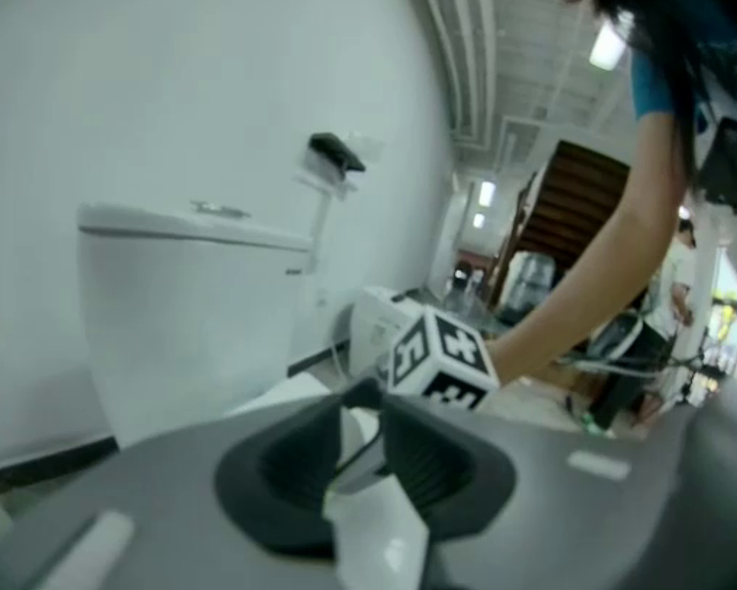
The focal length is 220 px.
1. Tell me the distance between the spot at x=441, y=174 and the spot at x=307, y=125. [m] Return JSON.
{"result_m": 2.272}
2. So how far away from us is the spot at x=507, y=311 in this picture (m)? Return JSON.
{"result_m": 2.672}
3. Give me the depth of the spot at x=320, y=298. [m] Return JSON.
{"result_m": 1.074}
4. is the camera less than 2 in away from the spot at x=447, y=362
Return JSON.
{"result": false}
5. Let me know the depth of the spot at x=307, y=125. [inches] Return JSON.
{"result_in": 24.9}
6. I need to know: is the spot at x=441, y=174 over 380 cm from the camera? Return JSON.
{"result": false}
